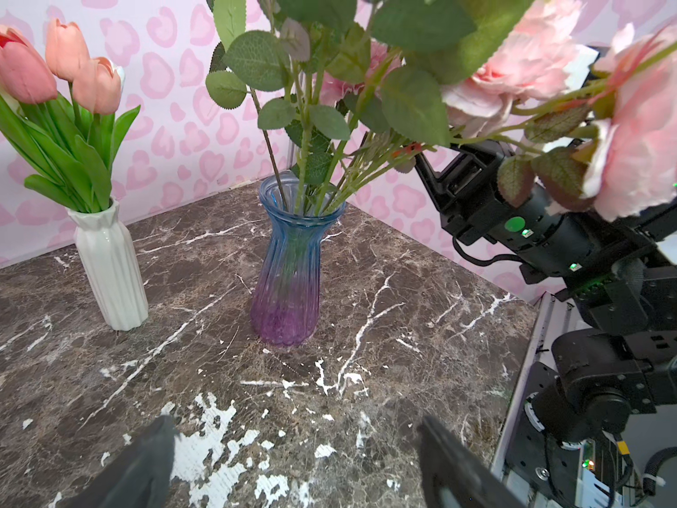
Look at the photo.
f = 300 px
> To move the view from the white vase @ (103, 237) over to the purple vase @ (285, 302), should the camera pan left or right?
right
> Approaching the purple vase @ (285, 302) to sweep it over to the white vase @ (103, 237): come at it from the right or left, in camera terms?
right
